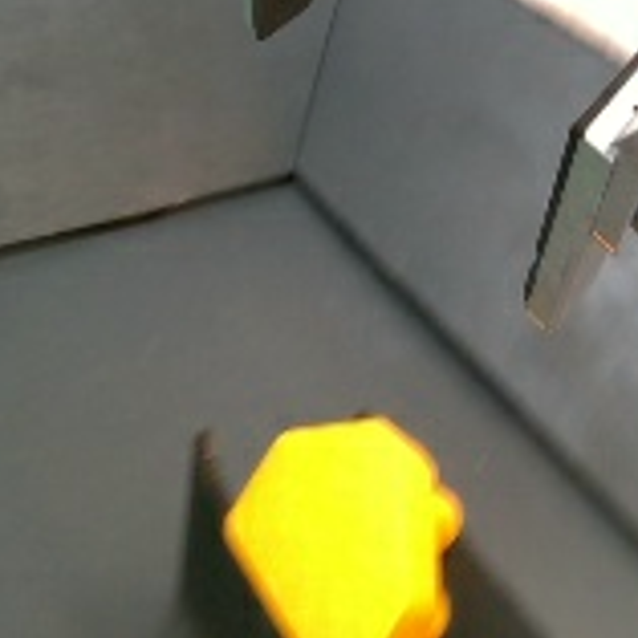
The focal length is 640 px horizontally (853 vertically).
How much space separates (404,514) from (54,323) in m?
0.249

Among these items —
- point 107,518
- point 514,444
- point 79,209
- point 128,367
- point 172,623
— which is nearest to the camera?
point 172,623

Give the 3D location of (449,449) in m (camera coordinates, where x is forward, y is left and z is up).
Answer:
(0.381, -0.078, -0.058)

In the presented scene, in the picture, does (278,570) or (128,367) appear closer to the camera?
(278,570)

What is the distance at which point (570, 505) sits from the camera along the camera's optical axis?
37.2cm

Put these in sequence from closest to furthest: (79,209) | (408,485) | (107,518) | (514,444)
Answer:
(408,485)
(107,518)
(514,444)
(79,209)

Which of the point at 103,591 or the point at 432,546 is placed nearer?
the point at 432,546

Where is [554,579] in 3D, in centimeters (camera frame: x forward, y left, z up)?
(33.7, -12.5, -10.3)

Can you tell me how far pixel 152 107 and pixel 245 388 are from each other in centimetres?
18.0

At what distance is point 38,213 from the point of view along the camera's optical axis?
1.333 ft

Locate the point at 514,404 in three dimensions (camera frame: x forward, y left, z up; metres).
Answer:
(0.409, -0.127, -0.041)

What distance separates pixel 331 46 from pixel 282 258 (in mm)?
175

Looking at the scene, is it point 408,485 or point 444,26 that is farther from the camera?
point 444,26

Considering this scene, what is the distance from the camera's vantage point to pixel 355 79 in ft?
1.739

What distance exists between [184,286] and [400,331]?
147 mm

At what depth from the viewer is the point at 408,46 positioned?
1.699 ft

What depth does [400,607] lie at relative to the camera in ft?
0.650

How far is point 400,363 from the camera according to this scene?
42.1 cm

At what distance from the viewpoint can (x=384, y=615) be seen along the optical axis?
0.200 m

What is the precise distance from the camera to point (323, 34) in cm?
55.3

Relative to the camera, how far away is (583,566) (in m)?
0.346

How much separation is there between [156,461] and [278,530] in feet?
0.420

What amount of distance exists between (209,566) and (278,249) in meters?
0.239
